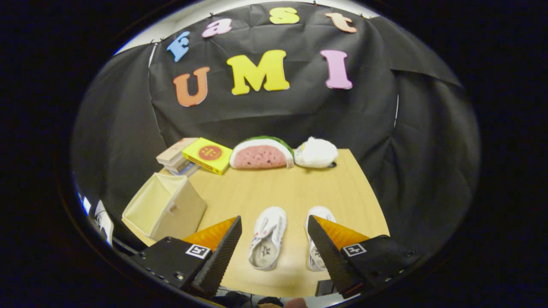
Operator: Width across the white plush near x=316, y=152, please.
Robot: 18.9 cm
